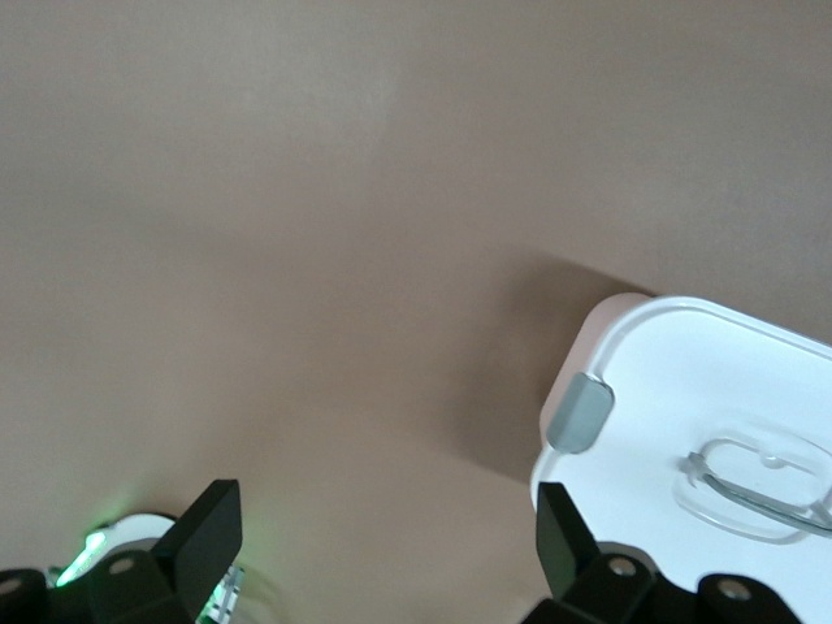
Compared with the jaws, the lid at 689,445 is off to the right.
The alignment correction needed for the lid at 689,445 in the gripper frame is 22.4 cm right and 6.0 cm down.
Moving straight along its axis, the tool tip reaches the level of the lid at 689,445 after 23.0 cm.
